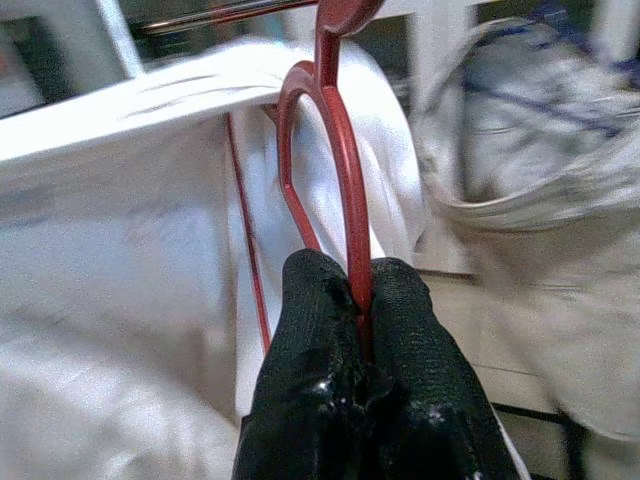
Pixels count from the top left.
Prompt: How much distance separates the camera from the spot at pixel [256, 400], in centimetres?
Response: ~6.3 centimetres.

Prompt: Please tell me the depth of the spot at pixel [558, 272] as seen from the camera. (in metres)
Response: ~0.489 metres.

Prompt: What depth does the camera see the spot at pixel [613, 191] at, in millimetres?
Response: ~356 millimetres.

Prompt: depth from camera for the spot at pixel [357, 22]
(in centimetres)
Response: ~7.5 centimetres.

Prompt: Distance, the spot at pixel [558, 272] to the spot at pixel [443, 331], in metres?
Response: ~0.501 metres.

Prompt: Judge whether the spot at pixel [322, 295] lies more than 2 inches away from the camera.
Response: Yes.

